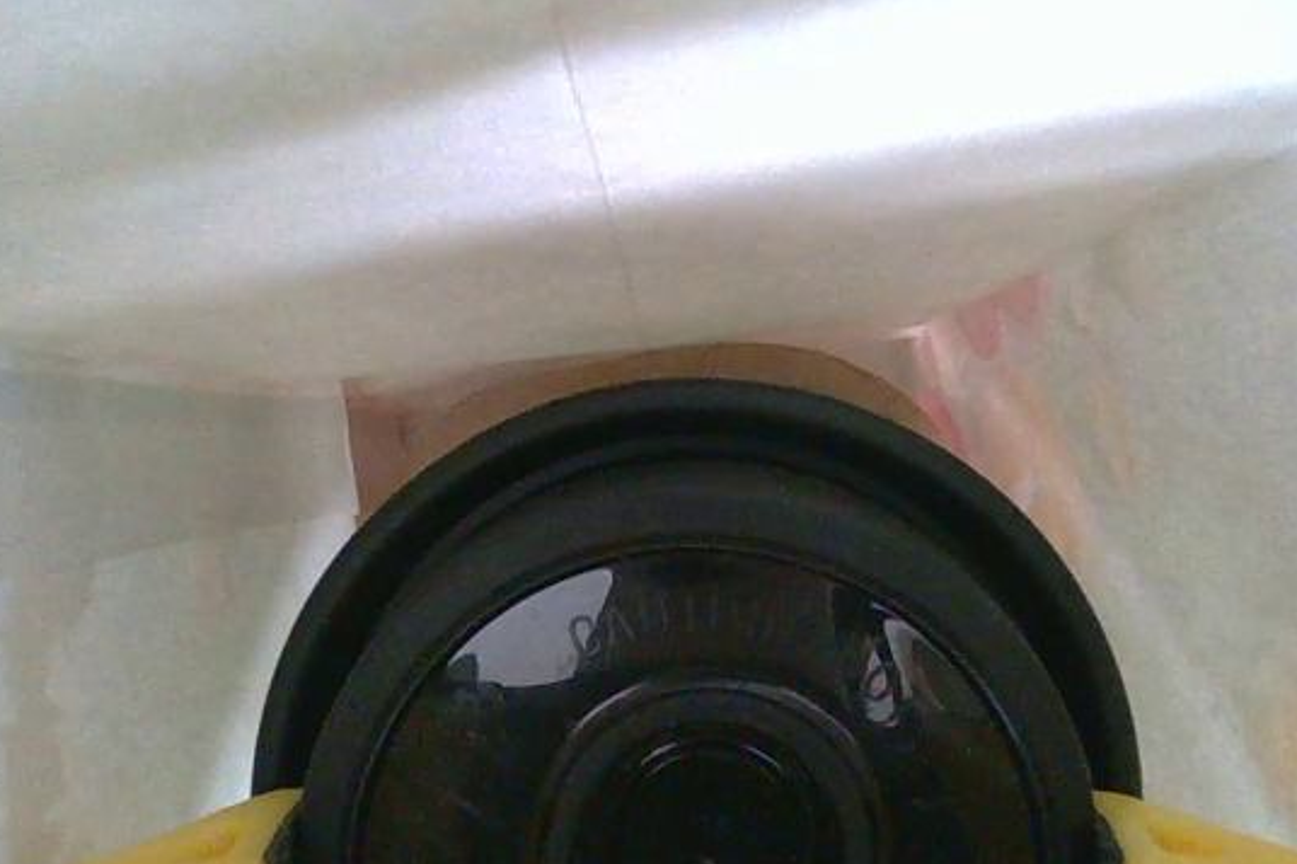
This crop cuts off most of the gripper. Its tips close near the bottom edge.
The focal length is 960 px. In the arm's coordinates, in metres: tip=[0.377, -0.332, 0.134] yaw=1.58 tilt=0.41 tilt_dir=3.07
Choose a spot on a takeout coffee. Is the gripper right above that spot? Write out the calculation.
Takeout coffee: at (705, 763)
Going straight down, the gripper lands at: (697, 849)
Offset right in the image: about 0.000 m
Offset up in the image: about 0.012 m
Image right, in the arm's axes = (cos(yaw), sin(yaw)) = (cos(1.58), sin(1.58)) = (-0.009, 1.000)
Image up, in the arm's axes = (-sin(yaw), cos(yaw)) = (-1.000, -0.009)
Move = offset right * image right + offset up * image up = 0.000 * (-0.009, 1.000) + 0.012 * (-1.000, -0.009) = (-0.012, 0.000) m
Goal = tip + move = (0.377, -0.332) + (-0.012, 0.000) = (0.365, -0.332) m
Distance to move = sqrt((-0.012)^2 + 0.000^2) = 0.012 m
Lined up (within 0.02 m)? 0.012 < 0.02, so yes
